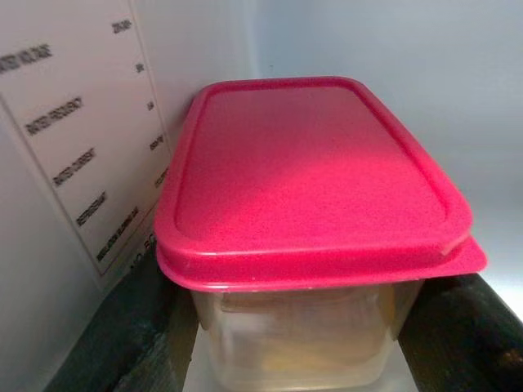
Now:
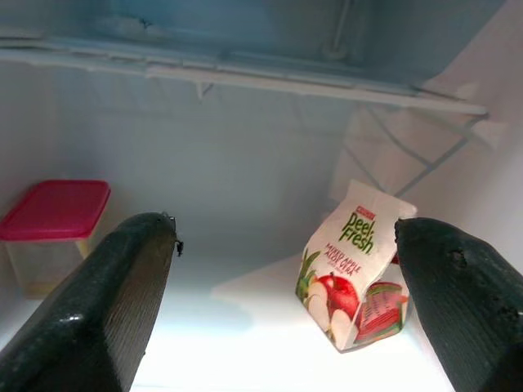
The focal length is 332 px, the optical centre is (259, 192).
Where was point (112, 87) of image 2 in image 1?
out of view
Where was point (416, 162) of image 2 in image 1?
out of view
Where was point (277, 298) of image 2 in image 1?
out of view
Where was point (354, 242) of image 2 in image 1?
out of view
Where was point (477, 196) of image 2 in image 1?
out of view
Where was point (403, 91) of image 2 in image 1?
out of view
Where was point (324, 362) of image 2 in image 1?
out of view
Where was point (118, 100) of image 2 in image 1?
out of view
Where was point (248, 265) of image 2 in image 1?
out of view
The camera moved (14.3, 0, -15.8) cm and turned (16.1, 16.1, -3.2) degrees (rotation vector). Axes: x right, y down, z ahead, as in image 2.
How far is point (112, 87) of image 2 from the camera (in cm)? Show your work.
In image 1: out of view, so can't triangulate
Estimated depth ≈ 30.6 cm
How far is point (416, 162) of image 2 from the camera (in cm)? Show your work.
In image 1: out of view, so can't triangulate
Estimated depth ≈ 28.8 cm
